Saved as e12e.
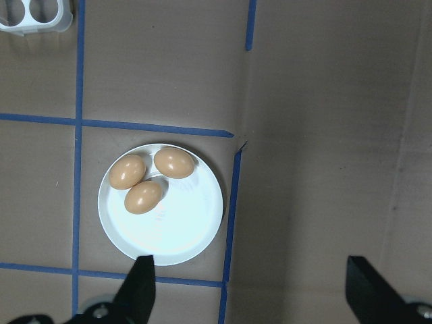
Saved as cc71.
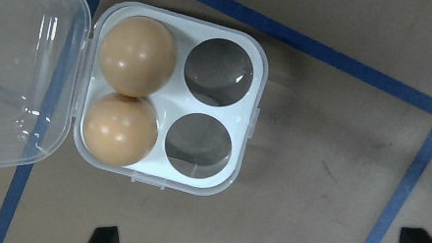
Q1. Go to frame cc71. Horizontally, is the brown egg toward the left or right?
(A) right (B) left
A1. B

